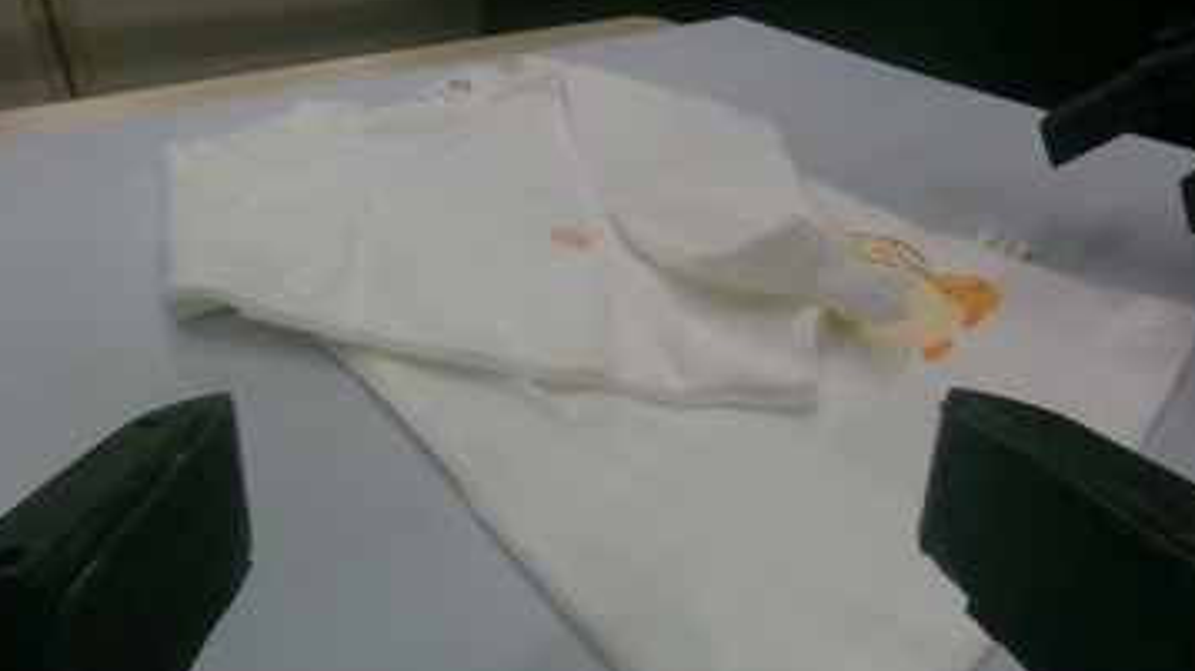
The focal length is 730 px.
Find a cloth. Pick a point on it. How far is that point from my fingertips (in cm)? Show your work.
Where the fingertips would meet: at (574, 422), depth ≈ 11.4 cm
Cloth: at (529, 228), depth ≈ 31.0 cm
Ahead = object depth - fingertip depth = 31.0 - 11.4 = 19.6 cm
Right of the fingertips ≈ -0.3 cm
Down from the fingertips ≈ -7.0 cm
Total distance = √(ahead² + right² + down²) = √(19.6² + (-0.3)² + (-7.0)²) = 20.8 cm
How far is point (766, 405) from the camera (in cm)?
22.8
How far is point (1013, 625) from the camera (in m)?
0.079
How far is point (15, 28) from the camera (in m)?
1.190
